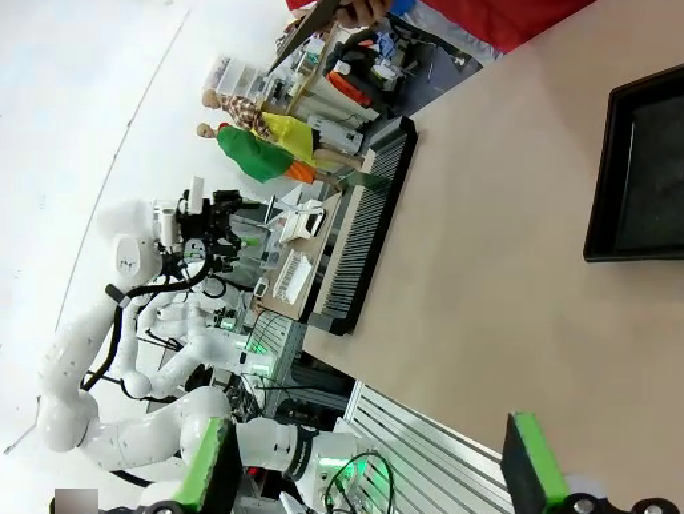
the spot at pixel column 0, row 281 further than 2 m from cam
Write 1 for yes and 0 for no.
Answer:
1
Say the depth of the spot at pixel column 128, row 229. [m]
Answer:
0.934 m.
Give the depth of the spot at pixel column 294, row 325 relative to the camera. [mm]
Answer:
2143 mm.
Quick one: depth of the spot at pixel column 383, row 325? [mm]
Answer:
822 mm.
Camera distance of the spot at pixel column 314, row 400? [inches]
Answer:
84.3 in.
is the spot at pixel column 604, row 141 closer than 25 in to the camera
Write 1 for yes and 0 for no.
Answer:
1
